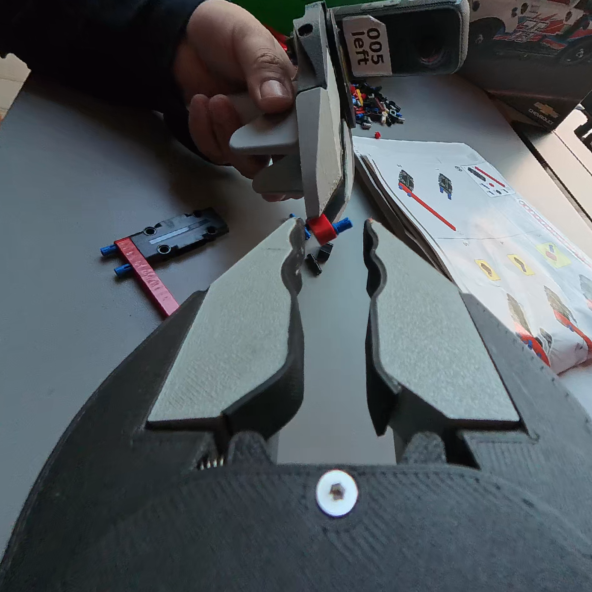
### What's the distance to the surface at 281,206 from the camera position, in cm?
27.1 centimetres.

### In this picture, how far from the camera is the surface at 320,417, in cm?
19.8 centimetres.

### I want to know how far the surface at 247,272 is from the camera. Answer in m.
0.104 metres.

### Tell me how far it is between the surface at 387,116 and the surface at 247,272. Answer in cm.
36.5 centimetres.

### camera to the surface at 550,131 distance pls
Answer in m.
0.514 metres.

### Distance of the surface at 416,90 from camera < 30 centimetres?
No.

